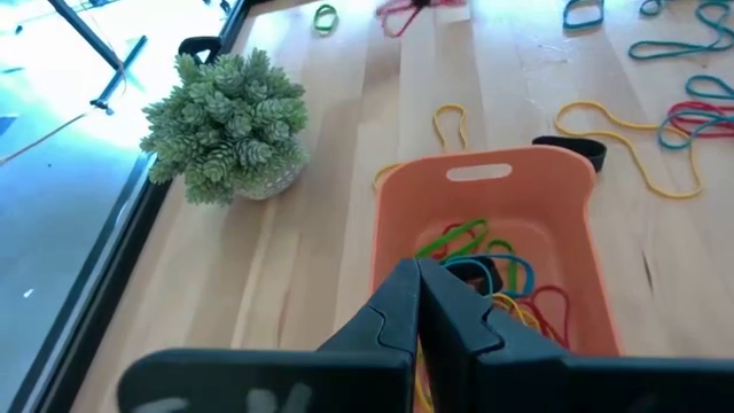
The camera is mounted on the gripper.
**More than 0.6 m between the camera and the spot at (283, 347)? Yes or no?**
no

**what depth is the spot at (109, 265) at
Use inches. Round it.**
15 in

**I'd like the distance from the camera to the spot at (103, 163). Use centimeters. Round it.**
223 cm

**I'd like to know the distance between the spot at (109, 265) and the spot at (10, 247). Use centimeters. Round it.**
234 cm

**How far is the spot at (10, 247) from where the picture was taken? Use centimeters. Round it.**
201 cm

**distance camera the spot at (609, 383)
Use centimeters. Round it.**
3 cm

